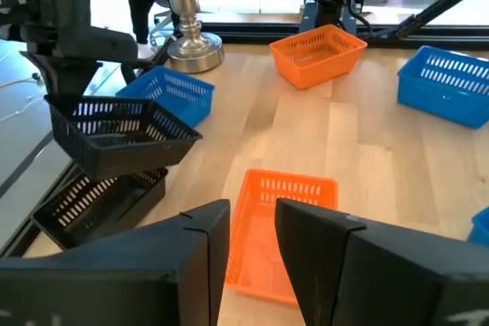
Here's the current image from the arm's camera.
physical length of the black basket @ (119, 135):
16.7 cm
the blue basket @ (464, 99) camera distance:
45.3 cm
